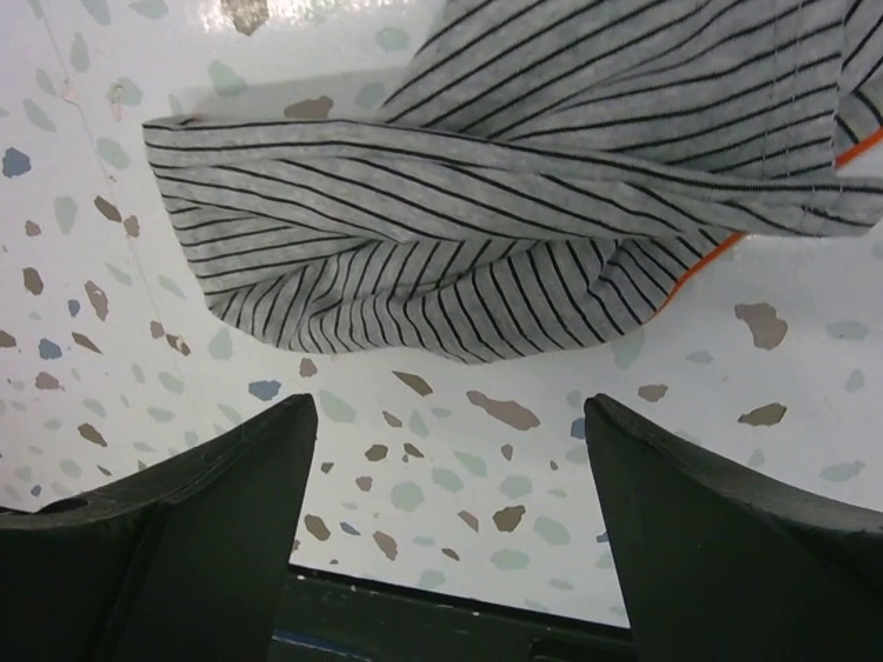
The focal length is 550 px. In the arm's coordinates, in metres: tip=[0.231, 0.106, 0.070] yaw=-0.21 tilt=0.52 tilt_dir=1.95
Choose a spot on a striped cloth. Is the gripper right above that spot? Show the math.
Striped cloth: pixel (566, 151)
Where the gripper would land: (478, 353)
Offset right in the picture ≈ 0.025 m
Offset up in the picture ≈ 0.066 m
Picture right, in the arm's axes = (cos(yaw), sin(yaw)) = (cos(-0.21), sin(-0.21)) = (0.978, -0.208)
Picture up, in the arm's axes = (-sin(yaw), cos(yaw)) = (0.208, 0.978)
Move = offset right * picture right + offset up * picture up = 0.025 * (0.978, -0.208) + 0.066 * (0.208, 0.978) = (0.038, 0.059) m
Target = tip + move = (0.231, 0.106) + (0.038, 0.059) = (0.269, 0.165) m
Distance to move = sqrt(0.038^2 + 0.059^2) = 0.070 m
Lined up (within 0.02 m)? 0.070 >= 0.02, so no
